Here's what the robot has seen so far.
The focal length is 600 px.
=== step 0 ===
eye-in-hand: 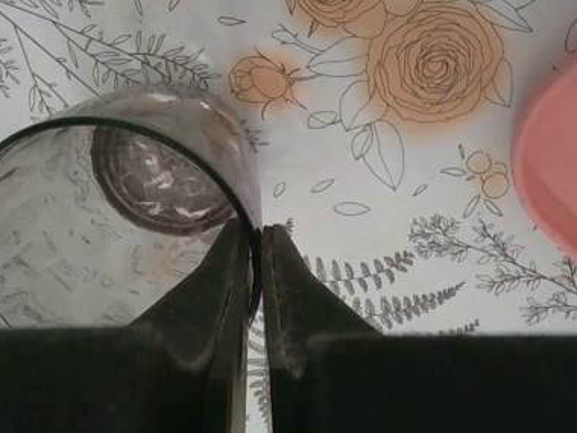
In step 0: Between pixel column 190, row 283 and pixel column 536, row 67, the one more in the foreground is pixel column 190, row 283.
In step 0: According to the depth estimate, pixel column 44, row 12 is 189 millimetres from the camera.
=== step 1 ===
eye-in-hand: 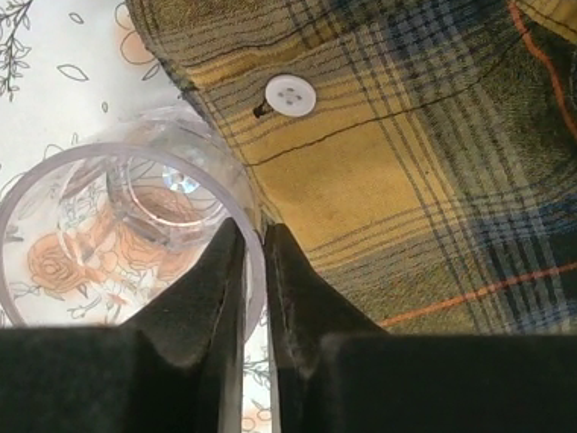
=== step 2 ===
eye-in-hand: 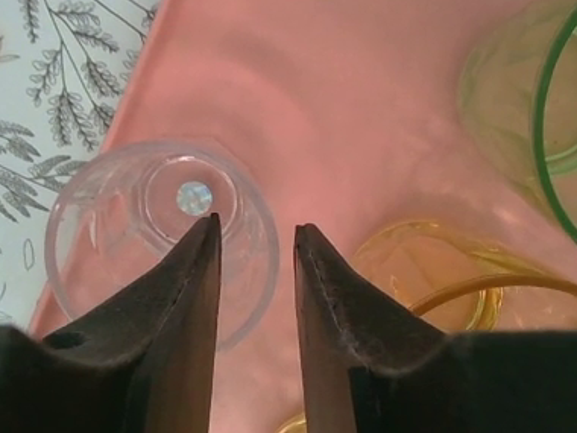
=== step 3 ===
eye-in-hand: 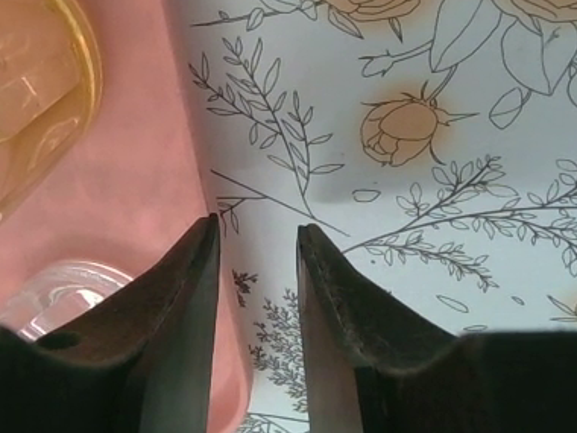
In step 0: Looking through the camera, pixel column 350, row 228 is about 218 millimetres away.
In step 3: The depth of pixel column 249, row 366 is 191 millimetres.
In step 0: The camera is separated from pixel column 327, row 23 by 187 millimetres.
